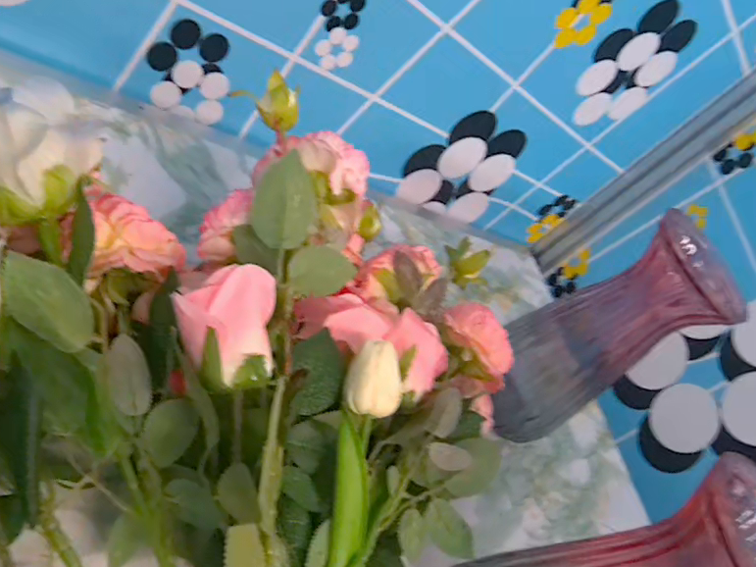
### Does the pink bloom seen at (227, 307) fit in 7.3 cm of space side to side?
yes

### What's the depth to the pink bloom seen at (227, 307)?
The depth is 33.6 cm.

